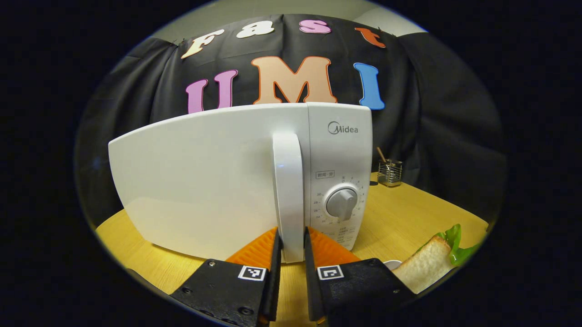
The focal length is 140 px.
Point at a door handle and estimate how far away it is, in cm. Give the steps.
Location: (288, 190)
Edges: (275, 197), (303, 195)
Apparent span = √((303 − 275)² + (197 − 195)²) = 28 px
Actual span ≈ 2.1 cm
Distance = focal length × actual span ÷ apparent span = 140 × 2.1 ÷ 28 = 10.5 cm
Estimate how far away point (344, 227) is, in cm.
15.9
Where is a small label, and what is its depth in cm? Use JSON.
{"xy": [323, 175], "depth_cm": 13.7}
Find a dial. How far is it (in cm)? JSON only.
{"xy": [341, 203], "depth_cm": 14.0}
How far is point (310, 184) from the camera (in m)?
0.137
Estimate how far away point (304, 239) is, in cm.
11.9
